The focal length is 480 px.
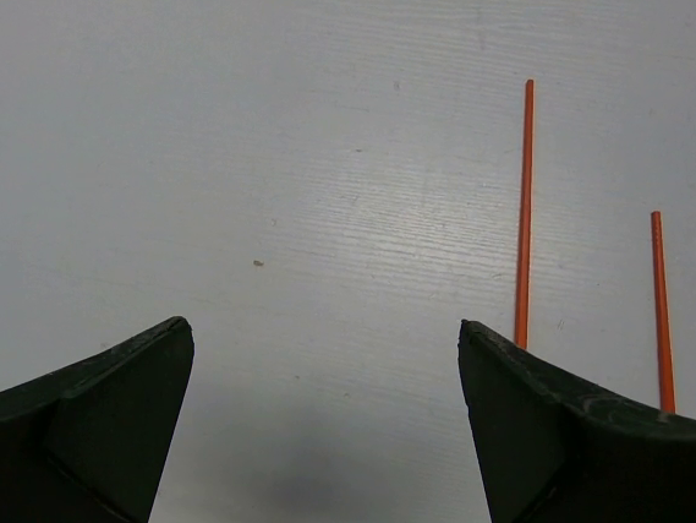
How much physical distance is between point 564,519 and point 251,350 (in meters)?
0.26

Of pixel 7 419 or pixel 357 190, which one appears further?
pixel 357 190

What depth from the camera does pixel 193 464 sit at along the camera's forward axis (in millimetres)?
308

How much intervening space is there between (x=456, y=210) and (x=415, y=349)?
9.4 cm

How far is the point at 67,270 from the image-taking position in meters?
0.33

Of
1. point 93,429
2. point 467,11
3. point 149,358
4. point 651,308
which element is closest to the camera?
point 93,429

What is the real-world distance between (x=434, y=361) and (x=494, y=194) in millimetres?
115

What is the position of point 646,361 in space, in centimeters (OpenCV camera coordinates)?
(18.4, 6.2, 29.4)

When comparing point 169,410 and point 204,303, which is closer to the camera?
point 169,410

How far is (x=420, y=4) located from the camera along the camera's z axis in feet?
1.09

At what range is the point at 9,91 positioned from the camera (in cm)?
35.0

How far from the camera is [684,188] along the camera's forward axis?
30.5 cm

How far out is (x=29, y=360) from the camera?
32.6 centimetres

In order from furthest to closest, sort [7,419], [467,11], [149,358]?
[467,11] > [149,358] > [7,419]

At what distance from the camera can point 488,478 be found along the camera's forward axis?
0.383ft

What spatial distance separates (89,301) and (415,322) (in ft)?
0.73

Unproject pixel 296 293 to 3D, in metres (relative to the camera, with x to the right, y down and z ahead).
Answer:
(-0.034, 0.021, 0.316)

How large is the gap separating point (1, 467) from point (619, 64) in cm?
37.4

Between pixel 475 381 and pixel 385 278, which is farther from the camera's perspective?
pixel 385 278

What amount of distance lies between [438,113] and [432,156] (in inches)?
1.17

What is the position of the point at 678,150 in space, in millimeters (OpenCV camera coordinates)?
(211, -71, 308)

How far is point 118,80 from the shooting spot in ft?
1.13

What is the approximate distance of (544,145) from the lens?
1.033 ft
